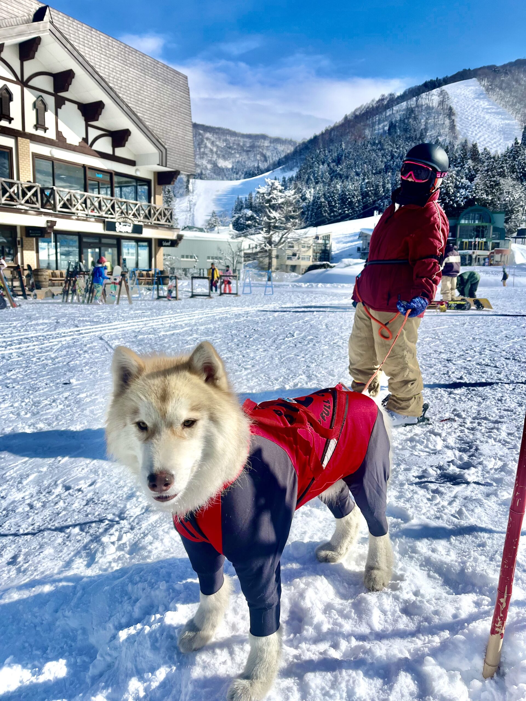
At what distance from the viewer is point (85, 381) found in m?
5.48

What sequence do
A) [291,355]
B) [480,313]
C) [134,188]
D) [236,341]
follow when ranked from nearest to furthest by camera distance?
[291,355], [236,341], [480,313], [134,188]

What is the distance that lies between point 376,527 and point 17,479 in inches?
101

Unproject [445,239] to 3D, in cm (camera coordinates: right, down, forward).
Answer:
(148, -91, 348)

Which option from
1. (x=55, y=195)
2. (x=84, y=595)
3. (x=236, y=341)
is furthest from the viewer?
(x=55, y=195)

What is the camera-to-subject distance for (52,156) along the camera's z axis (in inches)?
768

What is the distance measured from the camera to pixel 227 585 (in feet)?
6.37

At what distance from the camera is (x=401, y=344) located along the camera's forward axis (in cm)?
353

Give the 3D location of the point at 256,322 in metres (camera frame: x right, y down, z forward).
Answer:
(-0.15, -0.69, 10.55)

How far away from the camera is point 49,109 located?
754 inches

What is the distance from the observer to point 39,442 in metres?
3.74

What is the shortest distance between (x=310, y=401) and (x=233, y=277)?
22.1m

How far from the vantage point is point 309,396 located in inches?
84.3

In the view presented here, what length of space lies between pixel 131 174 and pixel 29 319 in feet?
51.0

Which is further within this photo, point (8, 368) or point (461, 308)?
point (461, 308)

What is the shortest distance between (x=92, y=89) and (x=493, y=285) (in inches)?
952

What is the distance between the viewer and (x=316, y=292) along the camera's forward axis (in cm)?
2155

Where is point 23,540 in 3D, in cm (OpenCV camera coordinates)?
(-138, 109, 246)

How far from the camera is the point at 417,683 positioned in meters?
1.54

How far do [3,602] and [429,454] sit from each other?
2.90 meters

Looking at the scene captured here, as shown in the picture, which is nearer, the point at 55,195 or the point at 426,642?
the point at 426,642

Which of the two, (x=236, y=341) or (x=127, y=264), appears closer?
(x=236, y=341)

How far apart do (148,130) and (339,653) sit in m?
24.0
